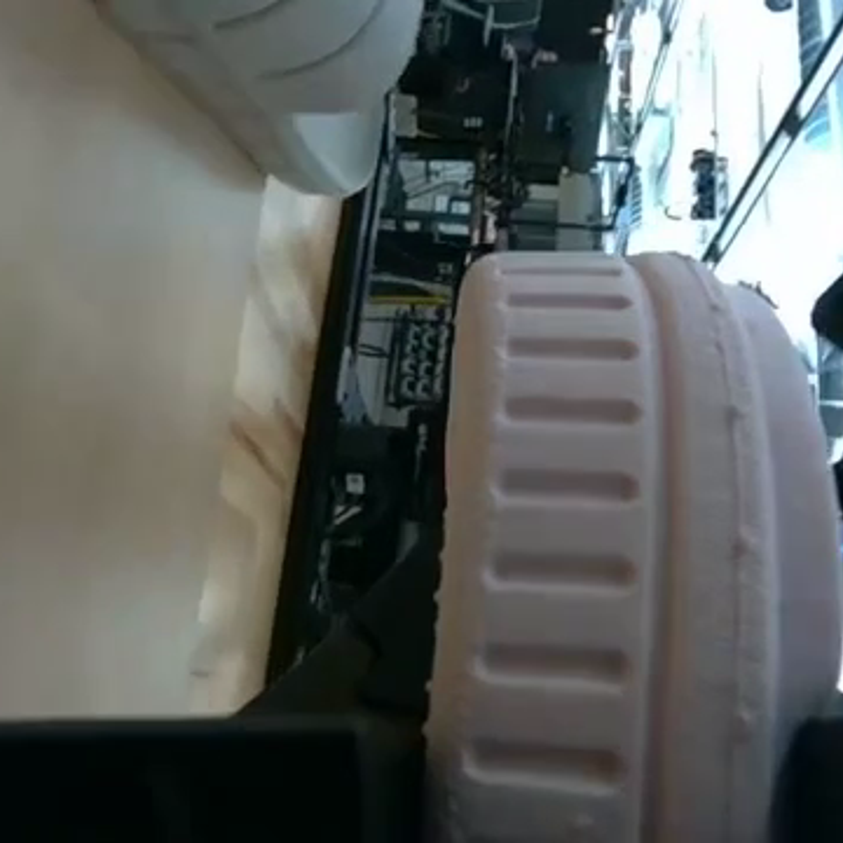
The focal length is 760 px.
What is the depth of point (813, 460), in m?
0.066
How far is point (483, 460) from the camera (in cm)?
6.5
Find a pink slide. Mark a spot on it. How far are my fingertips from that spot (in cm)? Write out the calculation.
Where the fingertips would meet: at (510, 562), depth ≈ 11.0 cm
Pink slide: at (645, 588), depth ≈ 6.0 cm
Forward = object depth - fingertip depth = 6.0 - 11.0 = -5.0 cm
Right of the fingertips ≈ 0.6 cm
Down from the fingertips ≈ -0.6 cm
Total distance = √(forward² + right² + down²) = √((-5.0)² + 0.6² + (-0.6)²) = 5.1 cm
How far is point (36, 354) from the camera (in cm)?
16.1
